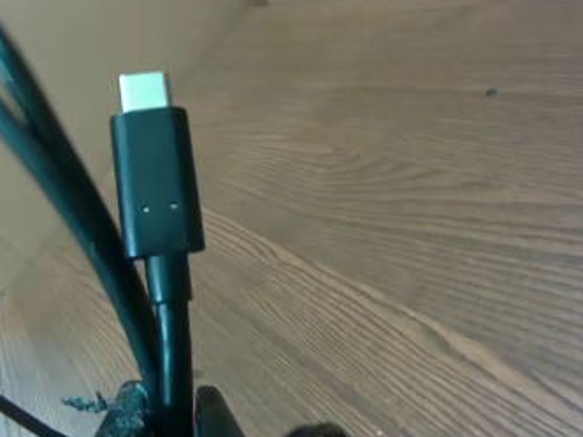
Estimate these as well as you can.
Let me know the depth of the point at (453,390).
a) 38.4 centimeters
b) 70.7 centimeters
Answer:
a
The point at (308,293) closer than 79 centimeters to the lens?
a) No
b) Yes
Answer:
b
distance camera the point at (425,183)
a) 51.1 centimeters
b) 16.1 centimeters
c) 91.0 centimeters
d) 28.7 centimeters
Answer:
a
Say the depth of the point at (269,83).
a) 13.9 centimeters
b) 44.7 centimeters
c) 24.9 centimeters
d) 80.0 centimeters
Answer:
d
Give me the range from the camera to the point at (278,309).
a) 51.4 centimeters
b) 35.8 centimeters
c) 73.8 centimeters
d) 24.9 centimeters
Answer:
a
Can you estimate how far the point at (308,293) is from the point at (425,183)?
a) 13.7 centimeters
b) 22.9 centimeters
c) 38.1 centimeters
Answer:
a
